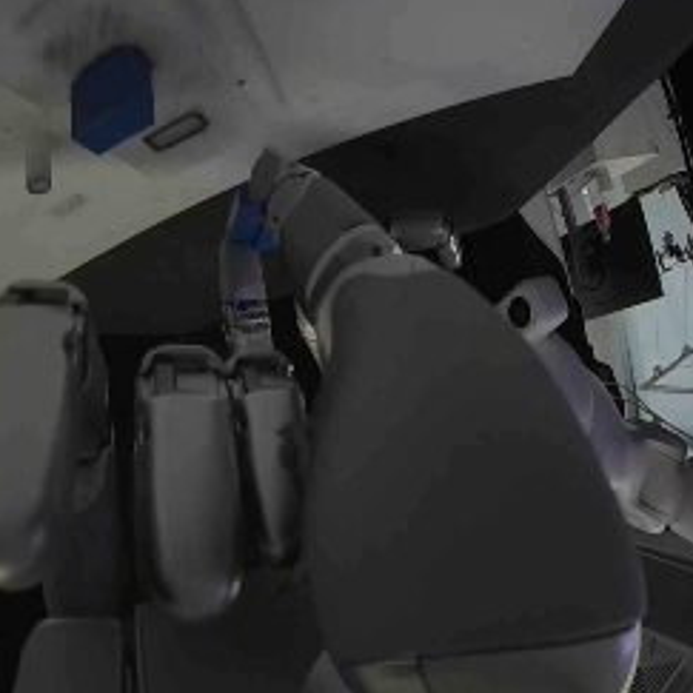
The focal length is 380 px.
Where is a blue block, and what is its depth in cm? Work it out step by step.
Location: (112, 98)
Opposite edges: (112, 49), (112, 146)
Size in the image = 146 - 49 = 97 px
Real size: about 2.3 cm
Distance from the camera = focal length * real size / size in the image = 380 * 2.3 / 97 = 9.0 cm
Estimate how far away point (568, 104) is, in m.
0.22
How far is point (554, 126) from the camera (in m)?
0.26
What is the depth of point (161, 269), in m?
0.30
